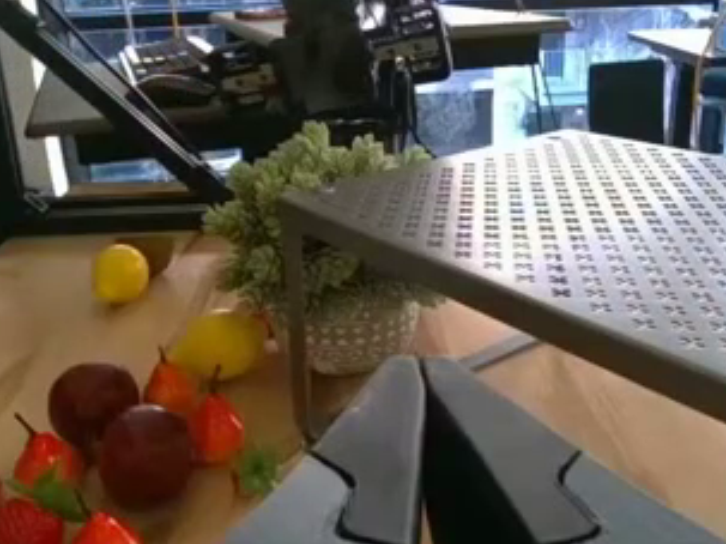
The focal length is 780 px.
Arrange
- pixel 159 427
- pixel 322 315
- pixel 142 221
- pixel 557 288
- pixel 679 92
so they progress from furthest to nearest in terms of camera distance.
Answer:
pixel 679 92
pixel 142 221
pixel 322 315
pixel 159 427
pixel 557 288

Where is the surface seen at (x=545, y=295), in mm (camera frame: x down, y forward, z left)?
(8, 265, -62)

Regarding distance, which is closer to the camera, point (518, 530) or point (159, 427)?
point (518, 530)

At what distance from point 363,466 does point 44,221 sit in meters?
0.76

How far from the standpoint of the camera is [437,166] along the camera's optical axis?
1.376 feet

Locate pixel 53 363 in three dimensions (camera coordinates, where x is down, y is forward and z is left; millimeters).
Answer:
(60, 510, 203)

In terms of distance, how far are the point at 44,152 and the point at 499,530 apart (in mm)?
857

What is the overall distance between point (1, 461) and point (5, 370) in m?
0.11

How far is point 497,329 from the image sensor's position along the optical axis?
0.53 m

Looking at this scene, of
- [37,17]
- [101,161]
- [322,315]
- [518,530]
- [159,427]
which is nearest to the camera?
[518,530]

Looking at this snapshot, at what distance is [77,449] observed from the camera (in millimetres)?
402

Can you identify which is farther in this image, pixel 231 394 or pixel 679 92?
pixel 679 92

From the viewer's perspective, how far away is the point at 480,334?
0.52 m

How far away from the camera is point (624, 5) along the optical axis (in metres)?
3.57

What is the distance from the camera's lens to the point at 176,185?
32.80 inches

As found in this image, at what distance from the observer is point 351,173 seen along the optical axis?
0.44 m

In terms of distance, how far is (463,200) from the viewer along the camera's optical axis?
1.196 ft

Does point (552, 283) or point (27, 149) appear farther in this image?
point (27, 149)

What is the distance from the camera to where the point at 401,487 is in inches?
2.67

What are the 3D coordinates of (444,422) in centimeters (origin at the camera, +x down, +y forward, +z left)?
(1.6, 8.5, -0.9)

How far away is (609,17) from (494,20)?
107.81 inches

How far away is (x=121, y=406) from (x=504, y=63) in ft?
2.99

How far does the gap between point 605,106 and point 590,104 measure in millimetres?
64
